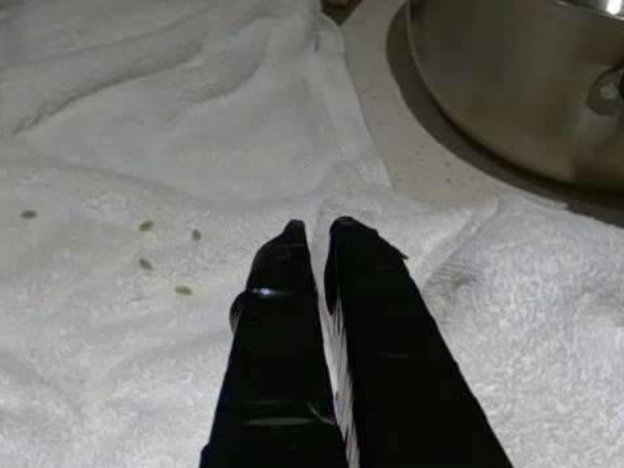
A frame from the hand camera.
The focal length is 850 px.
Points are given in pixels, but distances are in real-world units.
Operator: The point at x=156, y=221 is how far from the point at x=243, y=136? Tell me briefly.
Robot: Roughly 8.9 cm in a straight line.
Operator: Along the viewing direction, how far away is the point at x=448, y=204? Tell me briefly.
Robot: Around 45.8 cm.
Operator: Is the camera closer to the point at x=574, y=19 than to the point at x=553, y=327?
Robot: no
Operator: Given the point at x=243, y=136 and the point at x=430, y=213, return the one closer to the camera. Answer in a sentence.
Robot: Pretty sure it's the point at x=430, y=213.
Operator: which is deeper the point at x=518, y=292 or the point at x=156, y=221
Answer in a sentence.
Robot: My answer is the point at x=156, y=221.
